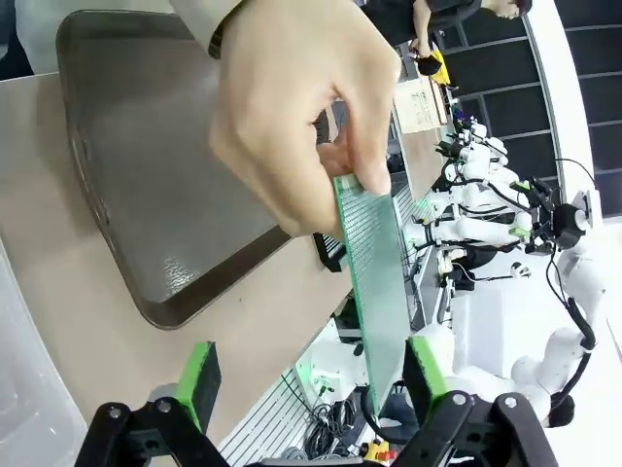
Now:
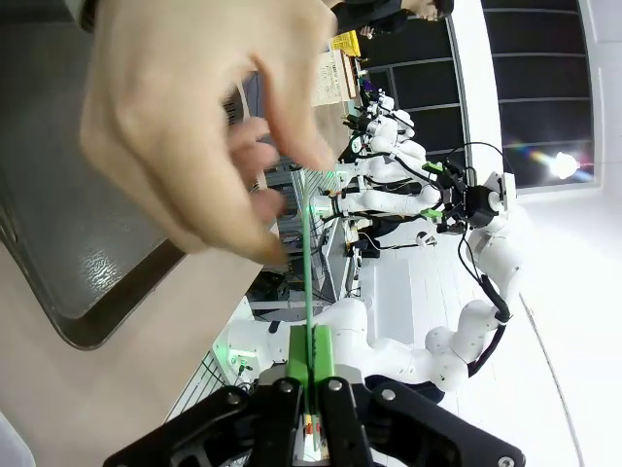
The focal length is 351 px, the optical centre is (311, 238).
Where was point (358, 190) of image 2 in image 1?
[452, 219]
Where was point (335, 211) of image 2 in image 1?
[428, 239]
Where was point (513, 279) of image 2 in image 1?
[599, 302]
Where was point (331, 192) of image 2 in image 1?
[425, 220]
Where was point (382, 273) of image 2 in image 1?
[475, 304]
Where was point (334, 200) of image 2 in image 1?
[428, 228]
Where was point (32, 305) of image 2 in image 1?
[115, 299]
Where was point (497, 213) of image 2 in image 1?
[583, 232]
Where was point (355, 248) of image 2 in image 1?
[448, 279]
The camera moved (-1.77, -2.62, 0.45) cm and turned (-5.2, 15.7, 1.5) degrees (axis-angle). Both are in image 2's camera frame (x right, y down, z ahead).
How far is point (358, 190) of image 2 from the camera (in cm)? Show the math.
Same point in image 1: (452, 219)
Lens distortion: too large to triangulate
Estimated depth ≈ 210.0 cm
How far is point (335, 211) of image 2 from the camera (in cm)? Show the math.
Same point in image 1: (428, 239)
Lens distortion: small
Without the rotation = (428, 239) rotated by (5.2, -15.7, -1.5) degrees = (328, 206)
Disparity in x = 328 - 335 = -7 px, too small to triangulate
Estimated depth ≈ 198.5 cm
